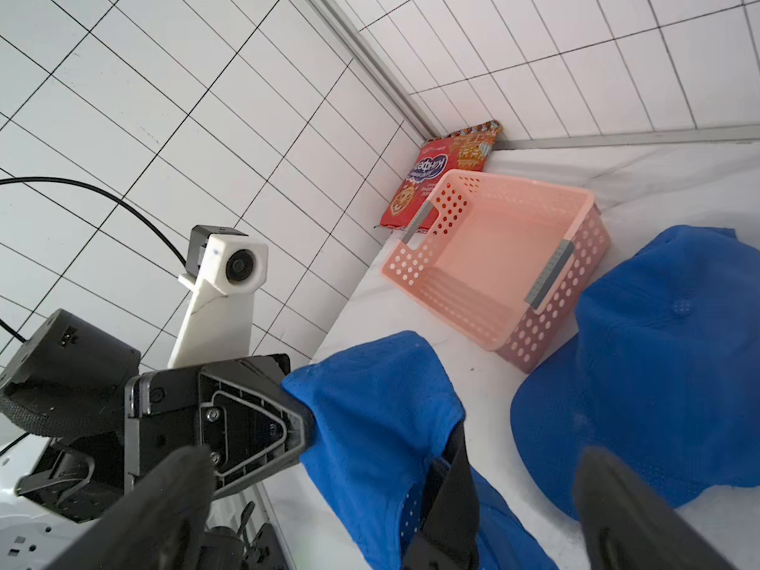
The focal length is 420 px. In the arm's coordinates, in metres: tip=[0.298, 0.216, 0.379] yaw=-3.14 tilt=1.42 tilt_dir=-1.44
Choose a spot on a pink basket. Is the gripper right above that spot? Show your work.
Pink basket: at (546, 331)
Going straight down, the gripper lands: below the picture
Offset right in the picture: about -0.045 m
Offset up in the picture: about 0.279 m
Picture right, in the arm's axes = (cos(yaw), sin(yaw)) = (cos(-3.14), sin(-3.14)) = (-1.000, -0.002)
Picture up, in the arm's axes = (-sin(yaw), cos(yaw)) = (0.002, -1.000)
Move = offset right * picture right + offset up * picture up = -0.045 * (-1.000, -0.002) + 0.279 * (0.002, -1.000) = (0.046, -0.279) m
New position = tip + move = (0.298, 0.216) + (0.046, -0.279) = (0.344, -0.063) m
Length of the move = sqrt(0.046^2 + (-0.279)^2) = 0.283 m
Lined up (within 0.02 m)? 0.283 >= 0.02, so no
